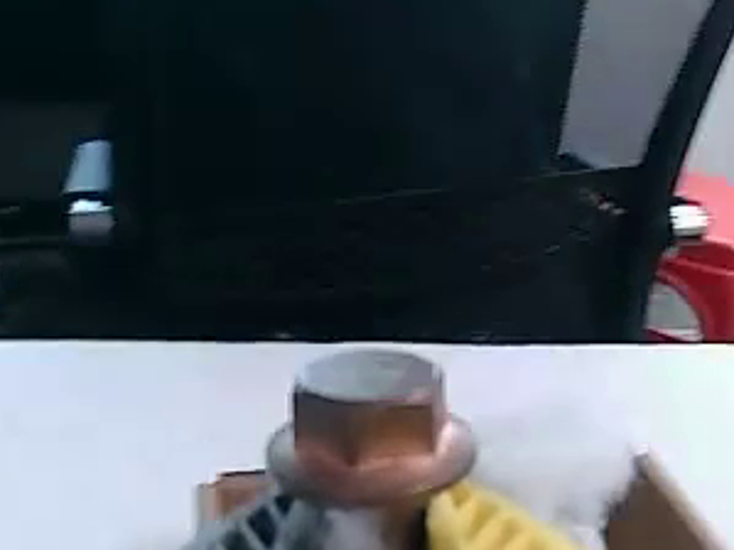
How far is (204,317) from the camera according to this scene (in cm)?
85.3

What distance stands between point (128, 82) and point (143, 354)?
0.311 meters

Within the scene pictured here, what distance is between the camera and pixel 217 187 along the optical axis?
809 millimetres

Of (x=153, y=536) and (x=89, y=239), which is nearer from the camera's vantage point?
(x=153, y=536)

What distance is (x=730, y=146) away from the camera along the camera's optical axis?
2152 millimetres

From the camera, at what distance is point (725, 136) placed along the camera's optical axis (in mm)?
2144

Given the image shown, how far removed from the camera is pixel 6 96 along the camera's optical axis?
64.03 inches

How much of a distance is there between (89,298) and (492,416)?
18.97 inches

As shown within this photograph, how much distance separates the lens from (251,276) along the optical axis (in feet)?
2.771

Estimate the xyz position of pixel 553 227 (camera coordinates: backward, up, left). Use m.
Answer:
(-0.869, 0.038, -0.148)

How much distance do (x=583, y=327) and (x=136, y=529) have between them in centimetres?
58.7

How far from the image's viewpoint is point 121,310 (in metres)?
0.867

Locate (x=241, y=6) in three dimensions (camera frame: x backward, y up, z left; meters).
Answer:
(-0.736, 0.177, 0.082)

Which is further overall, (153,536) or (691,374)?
(691,374)

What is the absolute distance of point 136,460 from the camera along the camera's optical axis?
43.9cm

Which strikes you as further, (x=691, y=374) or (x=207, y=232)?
(x=207, y=232)

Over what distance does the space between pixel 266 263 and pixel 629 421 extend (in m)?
0.416
